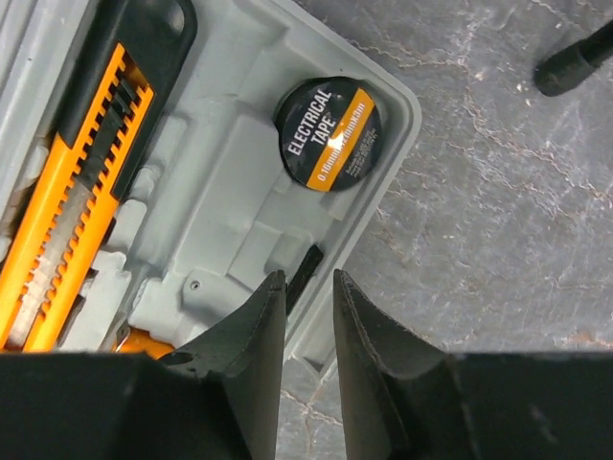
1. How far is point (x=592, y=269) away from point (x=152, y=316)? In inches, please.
11.1 inches.
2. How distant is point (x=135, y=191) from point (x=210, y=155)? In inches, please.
1.1 inches.
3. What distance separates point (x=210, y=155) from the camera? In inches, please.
6.0 inches.
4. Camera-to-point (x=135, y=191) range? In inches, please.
5.8 inches.
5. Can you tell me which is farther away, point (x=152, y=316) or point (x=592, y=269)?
Point (x=592, y=269).
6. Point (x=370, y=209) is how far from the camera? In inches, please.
6.7 inches.
